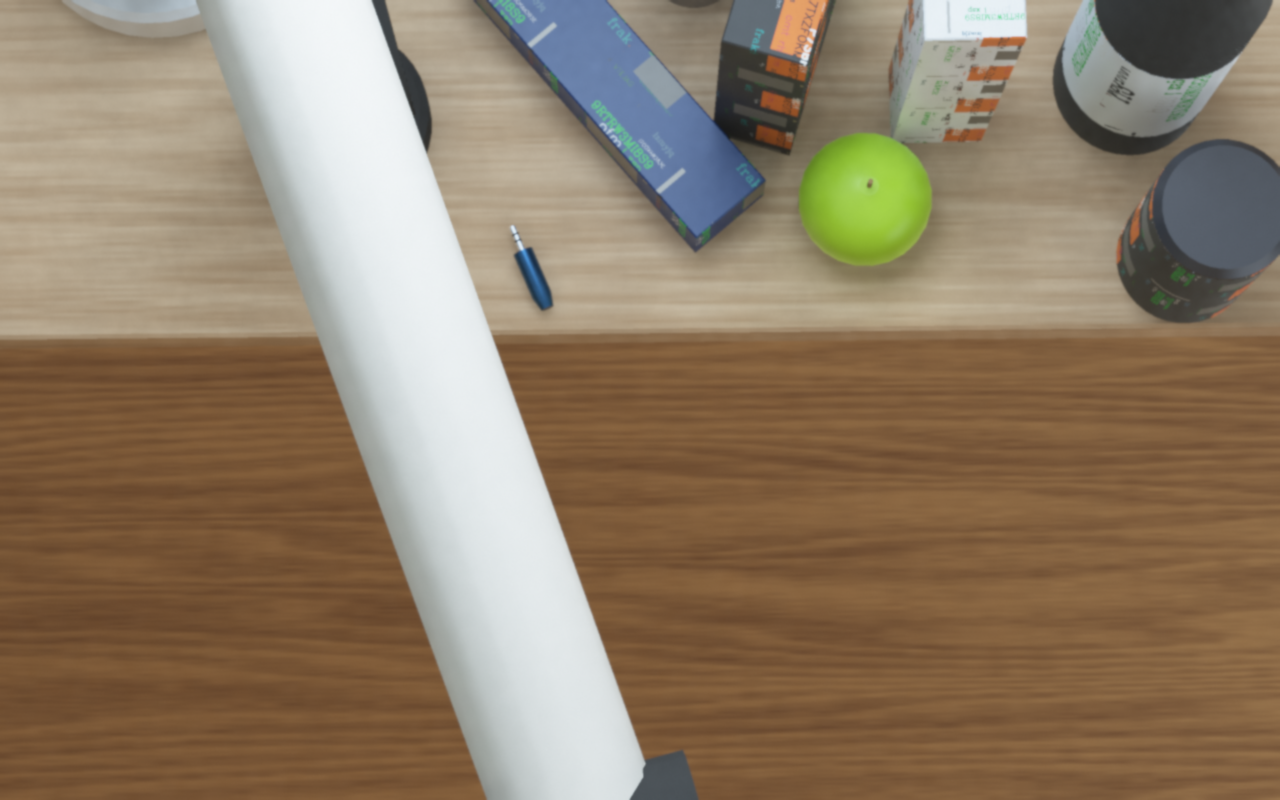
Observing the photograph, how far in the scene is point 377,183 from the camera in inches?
37.97

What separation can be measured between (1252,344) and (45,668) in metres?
0.96

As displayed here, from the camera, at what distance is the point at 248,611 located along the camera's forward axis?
247.0 cm

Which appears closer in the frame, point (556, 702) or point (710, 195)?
point (556, 702)

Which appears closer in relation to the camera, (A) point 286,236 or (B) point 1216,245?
(A) point 286,236

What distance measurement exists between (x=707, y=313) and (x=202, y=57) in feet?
0.93

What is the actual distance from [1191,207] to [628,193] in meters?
0.29

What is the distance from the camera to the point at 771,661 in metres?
2.46

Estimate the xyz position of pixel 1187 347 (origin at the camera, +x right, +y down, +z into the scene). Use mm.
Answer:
(425, -41, 2501)

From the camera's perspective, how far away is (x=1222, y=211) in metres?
1.48

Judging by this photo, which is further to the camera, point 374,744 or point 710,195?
point 374,744

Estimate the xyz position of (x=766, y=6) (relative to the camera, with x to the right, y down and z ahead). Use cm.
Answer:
(5.6, -17.6, 144.0)

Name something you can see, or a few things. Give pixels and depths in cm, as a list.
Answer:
- plug (532,273): 158.9 cm
- box (952,67): 146.4 cm

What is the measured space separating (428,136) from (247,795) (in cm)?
97.6

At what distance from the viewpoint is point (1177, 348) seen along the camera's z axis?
2501mm

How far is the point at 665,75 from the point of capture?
1.58 m

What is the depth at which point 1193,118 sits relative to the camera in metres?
1.58

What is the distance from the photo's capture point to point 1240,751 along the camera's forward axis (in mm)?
2453
